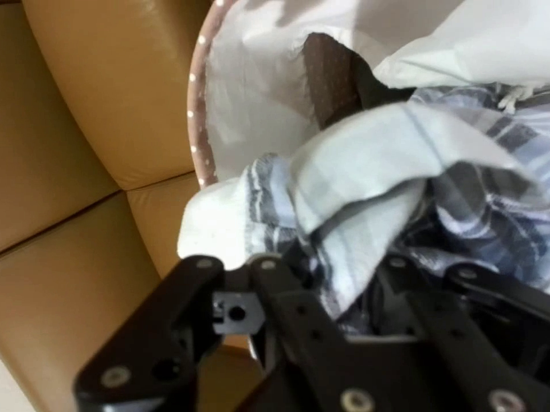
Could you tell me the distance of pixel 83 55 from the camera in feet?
3.220

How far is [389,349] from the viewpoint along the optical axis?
0.095 metres

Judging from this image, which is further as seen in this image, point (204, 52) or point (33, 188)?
point (33, 188)

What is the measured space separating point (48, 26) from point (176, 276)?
1.120 metres

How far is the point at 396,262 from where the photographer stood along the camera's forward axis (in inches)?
5.16

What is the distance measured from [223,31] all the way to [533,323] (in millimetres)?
266

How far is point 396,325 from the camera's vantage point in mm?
115

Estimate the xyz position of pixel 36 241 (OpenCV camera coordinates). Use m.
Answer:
(-0.618, 0.092, 1.063)

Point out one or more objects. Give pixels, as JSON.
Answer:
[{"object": "shirt", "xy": [373, 148]}]

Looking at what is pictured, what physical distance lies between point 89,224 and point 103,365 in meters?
1.160

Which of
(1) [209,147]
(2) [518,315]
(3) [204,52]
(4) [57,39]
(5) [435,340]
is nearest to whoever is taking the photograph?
(5) [435,340]

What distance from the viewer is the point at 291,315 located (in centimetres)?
9.6

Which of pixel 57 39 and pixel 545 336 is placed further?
pixel 57 39

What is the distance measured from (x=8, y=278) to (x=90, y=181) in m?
0.318

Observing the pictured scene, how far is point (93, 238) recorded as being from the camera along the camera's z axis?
114.7cm

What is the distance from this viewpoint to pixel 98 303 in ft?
3.805

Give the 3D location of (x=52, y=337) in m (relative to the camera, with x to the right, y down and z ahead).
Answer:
(-0.593, 0.352, 1.096)

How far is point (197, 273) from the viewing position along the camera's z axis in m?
0.119
